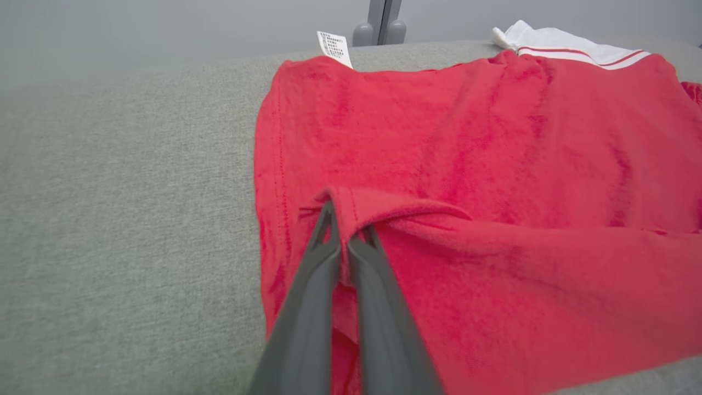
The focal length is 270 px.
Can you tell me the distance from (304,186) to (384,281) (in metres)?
0.101

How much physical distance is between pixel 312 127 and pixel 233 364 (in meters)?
0.139

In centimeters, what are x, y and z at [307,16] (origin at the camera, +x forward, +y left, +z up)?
(47.5, 7.7, 31.3)

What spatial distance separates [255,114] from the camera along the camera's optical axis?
0.652ft

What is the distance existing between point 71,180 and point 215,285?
125 millimetres

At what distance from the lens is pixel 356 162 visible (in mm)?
171

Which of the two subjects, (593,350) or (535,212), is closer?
(593,350)

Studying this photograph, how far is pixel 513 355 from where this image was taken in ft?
0.386

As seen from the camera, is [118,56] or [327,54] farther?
[118,56]

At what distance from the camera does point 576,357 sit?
118mm

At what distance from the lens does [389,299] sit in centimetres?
6.3

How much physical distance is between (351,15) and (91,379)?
1.872ft

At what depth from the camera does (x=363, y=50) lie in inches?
10.46

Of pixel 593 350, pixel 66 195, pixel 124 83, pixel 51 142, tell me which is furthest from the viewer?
pixel 124 83

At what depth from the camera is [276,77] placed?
211 millimetres

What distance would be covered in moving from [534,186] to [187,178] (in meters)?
0.217

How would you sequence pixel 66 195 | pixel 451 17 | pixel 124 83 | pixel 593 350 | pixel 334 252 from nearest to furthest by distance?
pixel 334 252
pixel 593 350
pixel 66 195
pixel 124 83
pixel 451 17

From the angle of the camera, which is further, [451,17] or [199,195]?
[451,17]

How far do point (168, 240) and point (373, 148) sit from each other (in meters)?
0.130

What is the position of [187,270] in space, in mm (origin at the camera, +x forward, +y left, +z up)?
(133, 82, -41)

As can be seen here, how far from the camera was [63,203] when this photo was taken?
151 millimetres

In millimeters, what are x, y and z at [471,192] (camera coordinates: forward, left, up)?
(167, -75, -1)

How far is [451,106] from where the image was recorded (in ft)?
0.666
